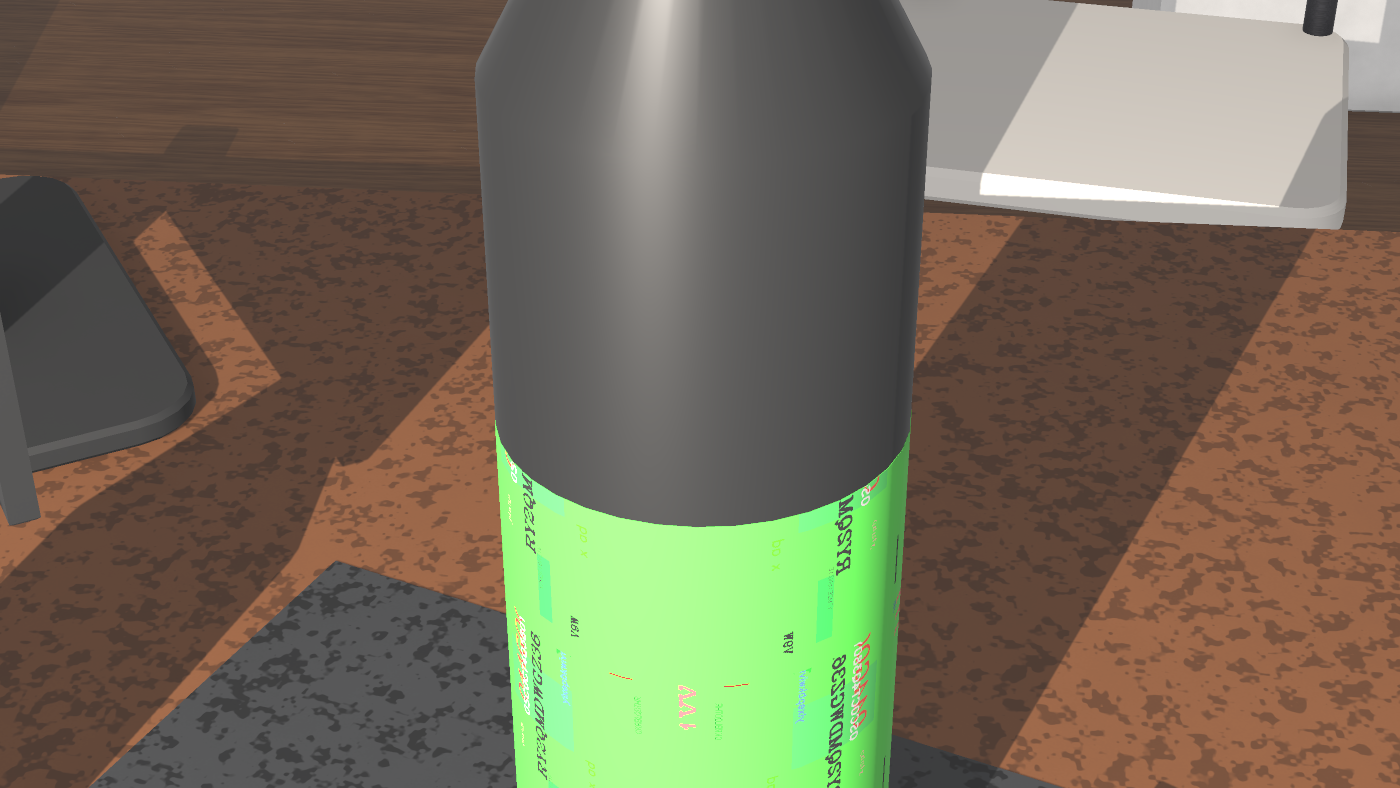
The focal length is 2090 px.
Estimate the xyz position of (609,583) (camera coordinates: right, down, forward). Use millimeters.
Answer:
(-18, 38, 418)

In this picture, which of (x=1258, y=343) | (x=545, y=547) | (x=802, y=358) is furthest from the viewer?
(x=1258, y=343)

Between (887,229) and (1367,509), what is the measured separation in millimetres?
353

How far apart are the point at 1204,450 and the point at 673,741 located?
33.6 cm

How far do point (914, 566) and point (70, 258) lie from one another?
366 millimetres

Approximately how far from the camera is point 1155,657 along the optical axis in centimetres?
61.9

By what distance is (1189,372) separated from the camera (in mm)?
760

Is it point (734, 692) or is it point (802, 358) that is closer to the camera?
point (802, 358)

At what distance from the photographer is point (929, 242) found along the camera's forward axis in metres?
0.85

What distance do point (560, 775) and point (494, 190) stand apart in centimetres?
13.6

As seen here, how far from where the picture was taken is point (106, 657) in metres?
0.62

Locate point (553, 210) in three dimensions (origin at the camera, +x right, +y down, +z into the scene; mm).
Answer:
(-27, -33, 381)

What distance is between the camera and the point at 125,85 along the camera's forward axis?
303.6 centimetres

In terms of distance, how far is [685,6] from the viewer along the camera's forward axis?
0.36m

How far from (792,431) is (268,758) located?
246mm

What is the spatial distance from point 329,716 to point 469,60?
8.528ft

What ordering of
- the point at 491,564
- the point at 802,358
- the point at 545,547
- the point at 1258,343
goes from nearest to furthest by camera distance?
the point at 802,358 < the point at 545,547 < the point at 491,564 < the point at 1258,343

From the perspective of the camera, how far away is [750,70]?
1.199ft

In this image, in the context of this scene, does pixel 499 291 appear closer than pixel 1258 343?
Yes

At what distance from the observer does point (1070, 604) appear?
641 millimetres

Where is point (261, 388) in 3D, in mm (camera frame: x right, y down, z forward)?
(-157, -2, 750)

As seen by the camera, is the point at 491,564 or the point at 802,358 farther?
the point at 491,564

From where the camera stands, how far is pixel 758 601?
41.7 cm
